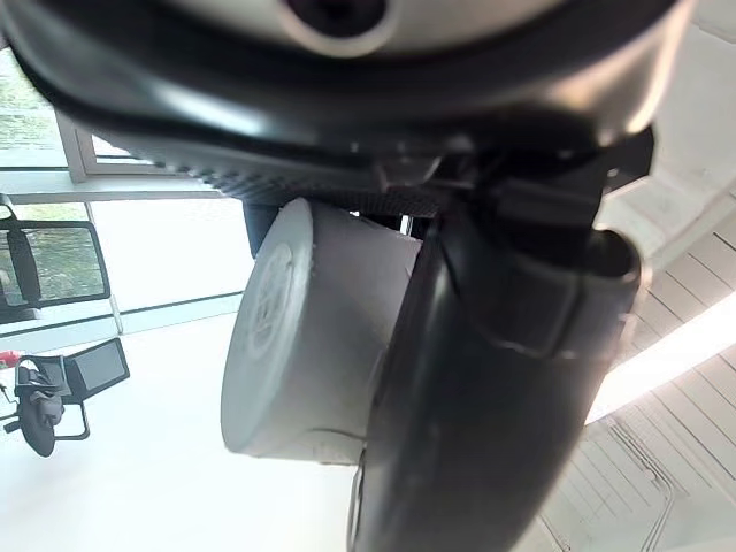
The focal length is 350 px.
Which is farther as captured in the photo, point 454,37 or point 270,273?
point 270,273

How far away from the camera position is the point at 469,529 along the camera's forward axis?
2.52 inches

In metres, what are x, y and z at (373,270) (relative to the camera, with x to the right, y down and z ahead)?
(-0.003, -0.005, 0.083)

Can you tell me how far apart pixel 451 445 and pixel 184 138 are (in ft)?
0.202

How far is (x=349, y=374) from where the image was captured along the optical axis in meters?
0.076

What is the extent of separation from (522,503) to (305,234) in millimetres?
67

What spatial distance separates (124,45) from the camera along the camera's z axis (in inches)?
1.58

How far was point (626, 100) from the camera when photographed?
47mm

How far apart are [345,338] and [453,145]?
4.4cm

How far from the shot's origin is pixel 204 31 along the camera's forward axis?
4.1 cm

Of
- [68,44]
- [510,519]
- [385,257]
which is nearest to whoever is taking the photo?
[68,44]

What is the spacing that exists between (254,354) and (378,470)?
0.040m

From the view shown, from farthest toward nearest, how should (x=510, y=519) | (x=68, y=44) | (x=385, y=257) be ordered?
(x=385, y=257), (x=510, y=519), (x=68, y=44)

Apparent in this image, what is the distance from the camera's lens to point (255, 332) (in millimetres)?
86

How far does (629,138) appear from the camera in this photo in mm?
54

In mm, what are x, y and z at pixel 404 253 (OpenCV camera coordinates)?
(5, -10, 91)

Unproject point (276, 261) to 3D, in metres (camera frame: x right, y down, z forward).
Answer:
(-0.027, -0.007, 0.087)

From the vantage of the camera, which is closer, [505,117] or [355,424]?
[505,117]

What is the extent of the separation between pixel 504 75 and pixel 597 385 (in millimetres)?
48

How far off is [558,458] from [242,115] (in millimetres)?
71

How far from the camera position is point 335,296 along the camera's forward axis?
2.97 inches

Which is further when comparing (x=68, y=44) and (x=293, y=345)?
(x=293, y=345)

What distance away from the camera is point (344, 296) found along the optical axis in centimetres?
7.7
